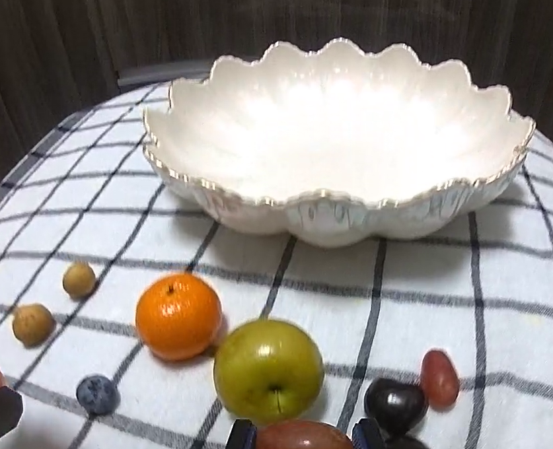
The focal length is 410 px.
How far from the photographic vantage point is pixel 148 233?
0.291 meters

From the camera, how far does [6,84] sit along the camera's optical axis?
33.47 inches

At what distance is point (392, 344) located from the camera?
19.9 cm

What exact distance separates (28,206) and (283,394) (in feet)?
1.058

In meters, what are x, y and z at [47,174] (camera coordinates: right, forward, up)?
(-0.240, 0.383, 0.065)

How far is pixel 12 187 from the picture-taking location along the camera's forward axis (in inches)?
14.73

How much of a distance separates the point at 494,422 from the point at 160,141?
0.271 m

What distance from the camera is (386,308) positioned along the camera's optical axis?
217 mm

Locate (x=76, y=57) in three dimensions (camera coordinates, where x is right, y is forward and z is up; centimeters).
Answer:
(-44.2, 78.9, 40.1)

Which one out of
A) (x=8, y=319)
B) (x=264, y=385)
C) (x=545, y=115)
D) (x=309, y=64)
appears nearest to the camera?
(x=264, y=385)

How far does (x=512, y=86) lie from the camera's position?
64.3cm

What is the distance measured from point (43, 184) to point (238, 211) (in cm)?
26.8

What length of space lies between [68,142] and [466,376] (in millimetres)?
461

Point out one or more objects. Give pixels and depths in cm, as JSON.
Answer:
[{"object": "green apple", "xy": [268, 379], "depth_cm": 15.1}, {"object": "blueberry", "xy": [96, 393], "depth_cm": 17.8}, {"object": "white scalloped bowl", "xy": [333, 218], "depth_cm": 19.8}]

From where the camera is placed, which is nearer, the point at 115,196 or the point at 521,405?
the point at 521,405

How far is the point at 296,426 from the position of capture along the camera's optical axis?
0.344ft

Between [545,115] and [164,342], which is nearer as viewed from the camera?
[164,342]

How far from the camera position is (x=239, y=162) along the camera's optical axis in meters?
0.339
